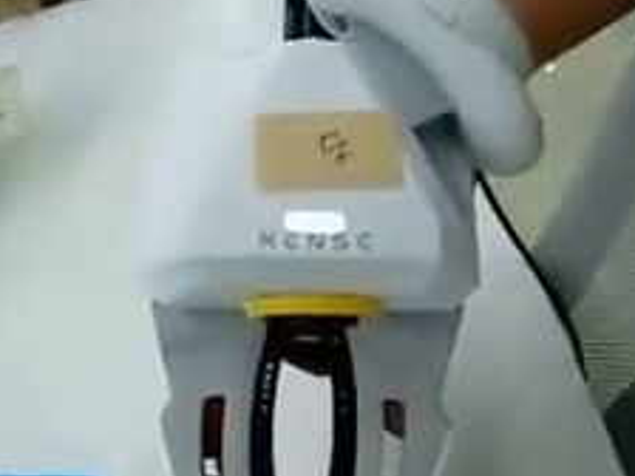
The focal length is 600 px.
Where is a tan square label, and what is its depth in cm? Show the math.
Pixel: (307, 151)
Opposite edges: (255, 153), (400, 149)
Span in pixels = √((400 - 255)² + (153 - 149)²) = 145 px
True span ≈ 2.5 cm
Distance from the camera = focal length × true span / span in pixels = 600 × 2.5 / 145 = 10.3 cm
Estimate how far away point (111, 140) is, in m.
0.61
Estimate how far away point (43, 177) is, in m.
0.57
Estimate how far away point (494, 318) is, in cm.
33.6
